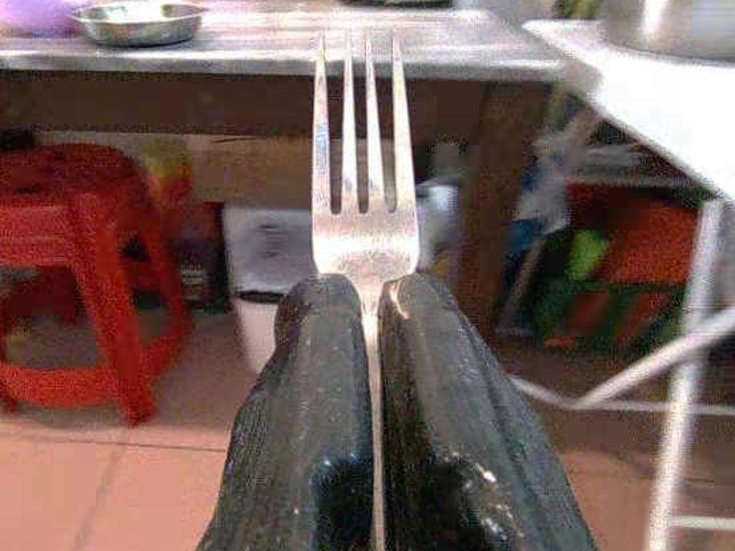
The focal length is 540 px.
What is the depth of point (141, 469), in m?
0.984
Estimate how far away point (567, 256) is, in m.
1.073
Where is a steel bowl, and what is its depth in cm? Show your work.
Location: (177, 20)
Edge pixels: (80, 23), (200, 23)
Size in the image = 200 - 80 = 120 px
True size ≈ 13.1 cm
Distance = focal length × true size / size in the image = 540 × 13.1 / 120 = 59.0 cm
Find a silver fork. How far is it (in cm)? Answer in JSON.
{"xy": [369, 246], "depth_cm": 11.2}
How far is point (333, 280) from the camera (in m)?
0.091
